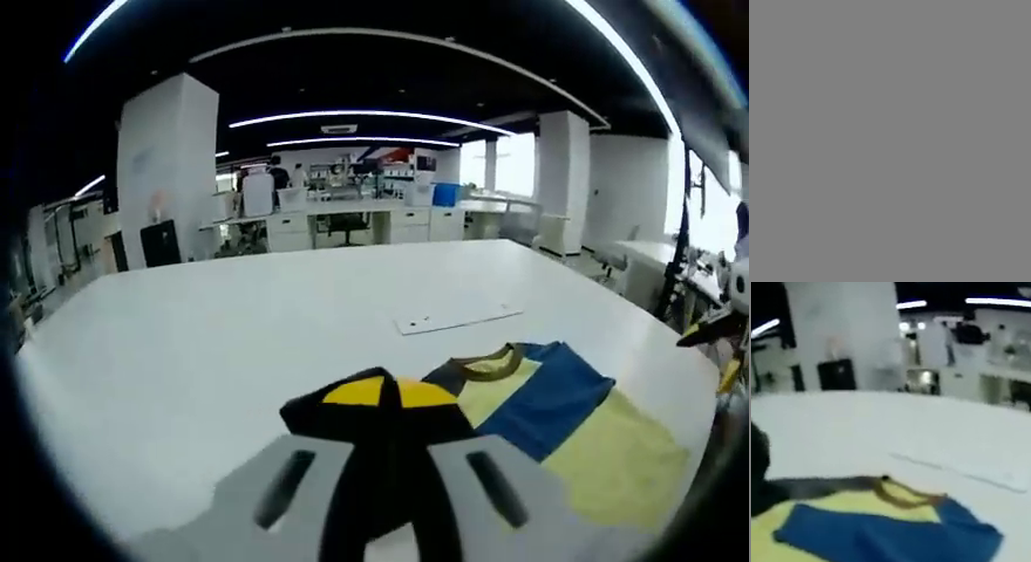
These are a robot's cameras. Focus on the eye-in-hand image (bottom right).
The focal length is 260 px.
> Now determine: the black sleeve at <753, 474> or the blue sleeve at <893, 546>, which is farther from the camera?
The black sleeve.
> Is it pixel <933, 476> or pixel <769, 389> that's farther from the camera?
Pixel <769, 389>.
> How far from the camera would you say pixel <815, 338> is? No need to be exact.
About 10 ft.
